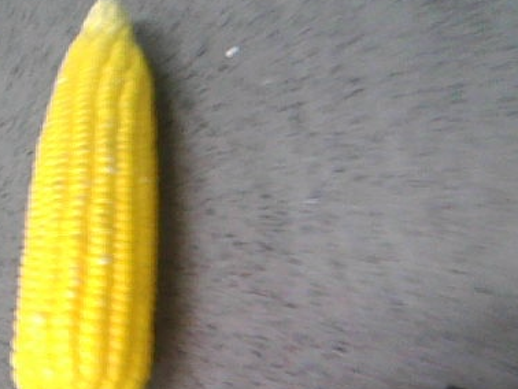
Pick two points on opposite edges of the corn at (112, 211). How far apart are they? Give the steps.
Actual size: about 4.8 cm
Edges: (29, 205), (158, 215)
Size in the image = sqrt((158 - 29)^2 + (215 - 205)^2) = 129 px
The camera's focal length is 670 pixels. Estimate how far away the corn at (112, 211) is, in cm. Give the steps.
Distance = focal length * actual size / size in the image = 670 * 4.8 / 129 = 24.9 cm
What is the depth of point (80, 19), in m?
0.34
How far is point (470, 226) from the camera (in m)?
0.26
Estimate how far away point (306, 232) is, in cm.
27.1
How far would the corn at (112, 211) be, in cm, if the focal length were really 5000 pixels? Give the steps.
Distance = focal length * actual size / size in the image = 5000 * 4.8 / 129 = 186.0 cm
